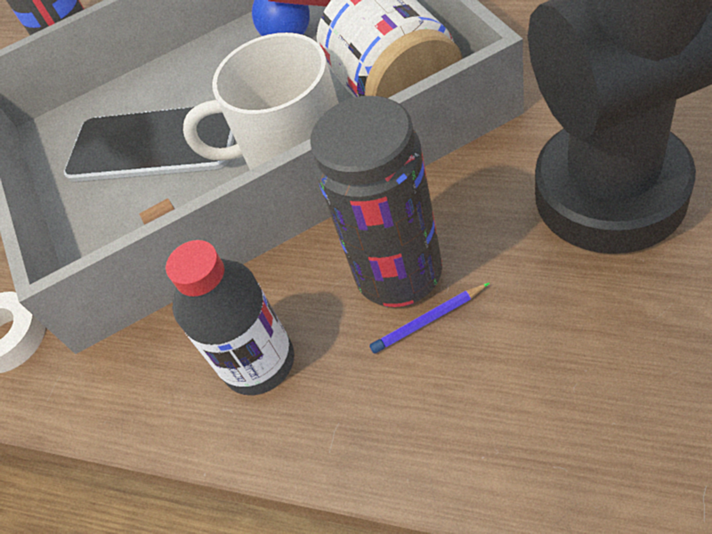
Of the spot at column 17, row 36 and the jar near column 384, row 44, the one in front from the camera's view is the jar near column 384, row 44.
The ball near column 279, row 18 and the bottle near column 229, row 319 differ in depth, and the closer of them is the bottle.
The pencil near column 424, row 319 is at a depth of 49.6 centimetres.
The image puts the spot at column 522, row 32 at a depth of 65.0 centimetres.
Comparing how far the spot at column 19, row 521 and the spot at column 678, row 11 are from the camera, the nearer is the spot at column 678, row 11.
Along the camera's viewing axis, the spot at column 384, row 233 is 43.9 centimetres out.
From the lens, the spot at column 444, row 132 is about 56.6 centimetres away.
